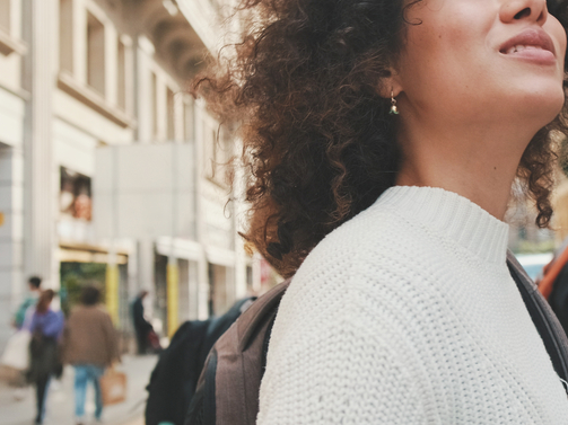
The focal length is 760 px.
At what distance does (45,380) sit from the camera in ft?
31.2

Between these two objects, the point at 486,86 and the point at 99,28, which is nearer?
the point at 486,86

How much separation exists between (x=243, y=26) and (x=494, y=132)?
2.04ft

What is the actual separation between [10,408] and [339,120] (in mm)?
10603

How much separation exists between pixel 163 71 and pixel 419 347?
71.1 feet

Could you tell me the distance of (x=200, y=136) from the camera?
26.1 meters

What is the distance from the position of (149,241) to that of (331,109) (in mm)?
18730

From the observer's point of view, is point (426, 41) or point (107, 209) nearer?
point (426, 41)

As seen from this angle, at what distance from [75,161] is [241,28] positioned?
1419 cm

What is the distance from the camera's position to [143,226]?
11393 mm

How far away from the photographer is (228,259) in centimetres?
3046

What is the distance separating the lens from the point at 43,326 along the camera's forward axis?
975 centimetres

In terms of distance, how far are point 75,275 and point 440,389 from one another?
15.1 m

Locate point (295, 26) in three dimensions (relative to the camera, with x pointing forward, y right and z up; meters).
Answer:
(1.35, 0.02, 0.33)

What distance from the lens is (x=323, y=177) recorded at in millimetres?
1296

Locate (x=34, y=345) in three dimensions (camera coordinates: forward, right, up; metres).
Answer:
(9.55, -2.93, -1.59)

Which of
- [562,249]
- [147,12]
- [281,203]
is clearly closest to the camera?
[281,203]

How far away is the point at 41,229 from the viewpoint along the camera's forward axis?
527 inches

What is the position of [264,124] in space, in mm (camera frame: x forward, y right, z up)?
(1411, -33, 162)

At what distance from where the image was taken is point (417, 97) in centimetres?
123

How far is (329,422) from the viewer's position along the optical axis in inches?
28.0

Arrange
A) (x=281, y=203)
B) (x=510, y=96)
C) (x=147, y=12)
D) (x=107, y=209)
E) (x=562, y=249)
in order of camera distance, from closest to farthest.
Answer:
(x=510, y=96)
(x=281, y=203)
(x=562, y=249)
(x=107, y=209)
(x=147, y=12)

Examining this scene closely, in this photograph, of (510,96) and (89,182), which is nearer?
(510,96)
